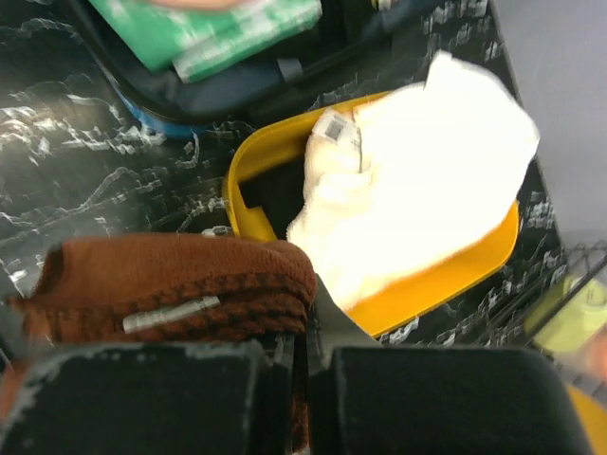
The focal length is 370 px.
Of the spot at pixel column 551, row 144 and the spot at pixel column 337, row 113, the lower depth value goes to the spot at pixel column 337, row 113.
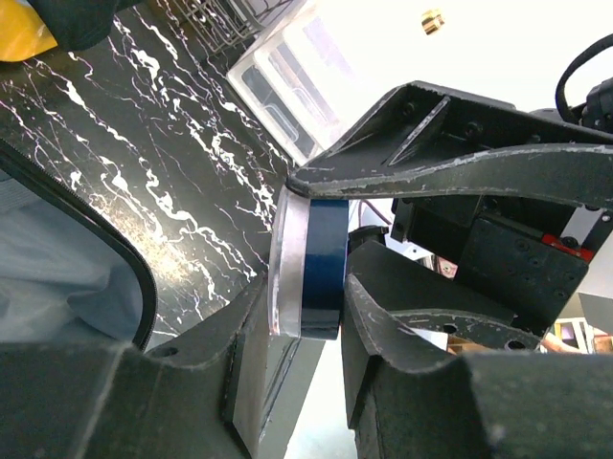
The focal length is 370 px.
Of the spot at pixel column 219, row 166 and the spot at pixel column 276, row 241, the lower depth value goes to the spot at pixel column 276, row 241.
